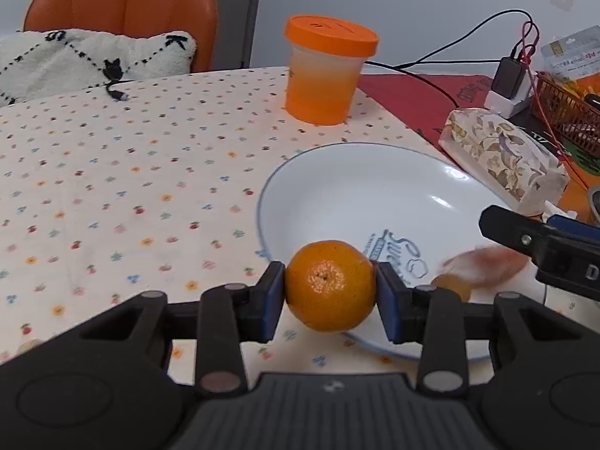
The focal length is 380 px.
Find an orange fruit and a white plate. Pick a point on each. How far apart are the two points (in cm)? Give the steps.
Orange fruit: at (329, 278), depth ~ 13.4 cm
White plate: at (399, 205), depth ~ 31.0 cm
Difference across the image ~ 5.9 cm
Depth difference = 31.0 - 13.4 = 17.6 cm
Total distance = sqrt(difference across the image**2 + depth difference**2) = sqrt(5.9**2 + 17.6**2) = 18.6 cm
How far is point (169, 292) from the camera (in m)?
0.21
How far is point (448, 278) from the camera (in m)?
0.23
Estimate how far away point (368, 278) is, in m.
0.14
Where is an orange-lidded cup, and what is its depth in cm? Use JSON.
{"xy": [331, 51], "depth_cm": 36.3}
